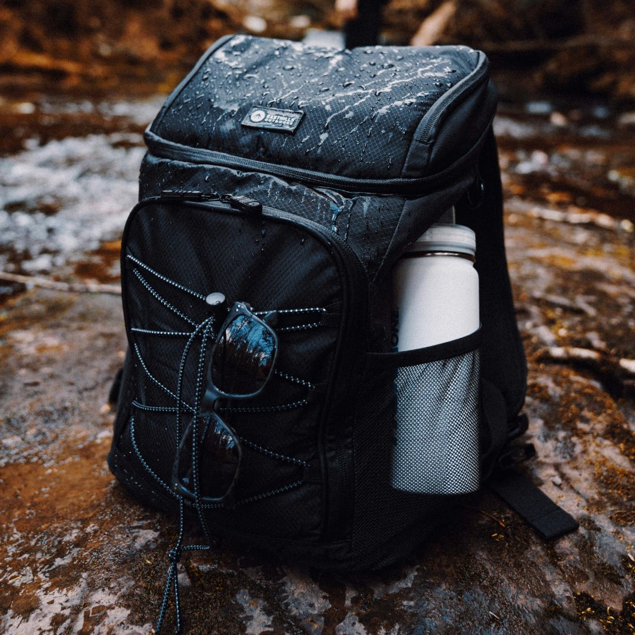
How broad is the sunglasses lens at [209, 458] in centimeters?
About 5.9cm.
How broad is the white water bottle at [439, 381] in centimeters?
About 6.4cm.
who is bigger, the white water bottle at [439, 381] or the backpack lid at [331, 106]?
The backpack lid is the larger one.
real length of the sunglasses in centimeters?
Around 14.5cm, longest side.
Need to know how long the bottle lid at [445, 240] is before moving on. Give it in centimeters.
Around 5.5cm long.
Report the depth value at the white water bottle at [439, 381]. Give it in centimeters.
It's about 64.5cm away.
